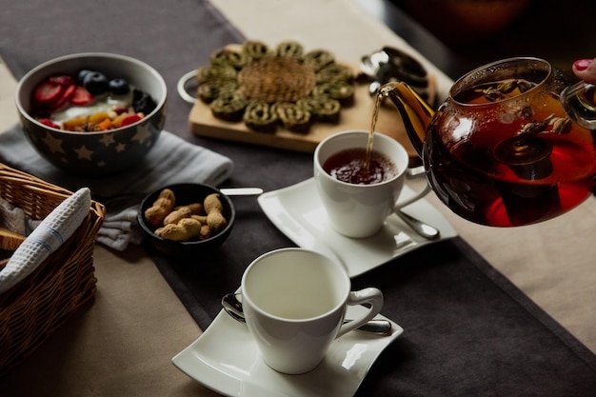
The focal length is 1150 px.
**How far does the camera sit from the teaspoon @ (237, 314) in m? Leave out the unit.**
0.913

**Tell me how far into the scene pixel (268, 9) sits, measured from the camera. (in m) Leave out the unit.**
1.392

**what depth is the small black bowl @ (182, 200) at
(in m) Leave out the unit.**
1.044

**Is it more than 2 m from the camera to the bowl with star pattern @ (91, 111)? (yes/no)**
No

**Along the viewing direction, how far away is the peanut @ (180, 230) in m? Leave out the unit.**
0.980

**In this picture, how far from the camera is pixel (350, 29) in m? Leave out the unit.**
1.365

**Distance of pixel (426, 115) from camera < 0.71 m? (yes/no)**
No

